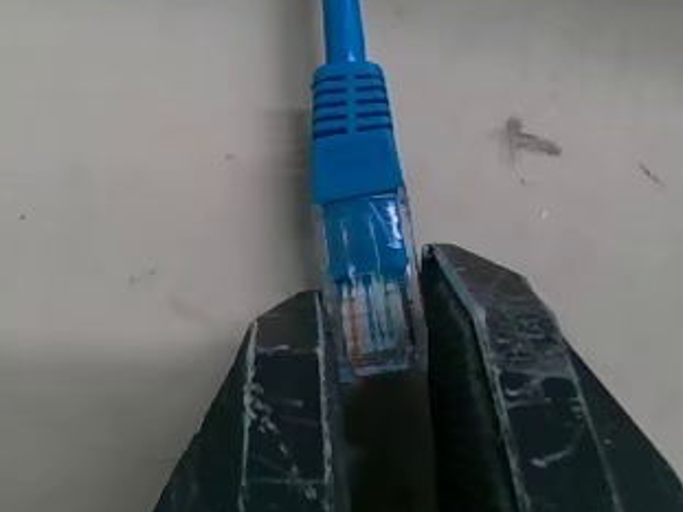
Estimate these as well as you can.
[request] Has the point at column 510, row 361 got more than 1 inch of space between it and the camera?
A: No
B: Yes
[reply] B
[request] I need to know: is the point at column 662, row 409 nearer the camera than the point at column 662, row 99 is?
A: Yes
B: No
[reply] A
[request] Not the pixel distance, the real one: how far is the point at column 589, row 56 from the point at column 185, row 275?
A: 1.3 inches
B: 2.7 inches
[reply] B
